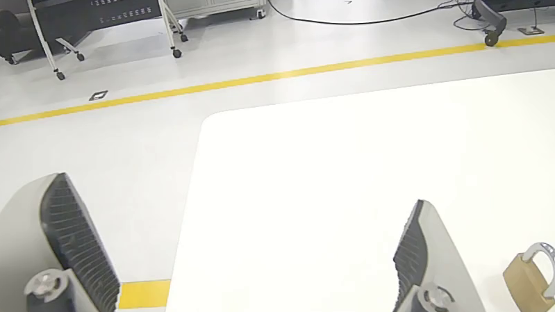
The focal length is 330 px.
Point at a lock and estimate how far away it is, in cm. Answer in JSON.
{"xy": [536, 281], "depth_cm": 24.4}
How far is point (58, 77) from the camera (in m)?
2.744
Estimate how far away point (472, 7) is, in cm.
232.8
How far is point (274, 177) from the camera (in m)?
0.413
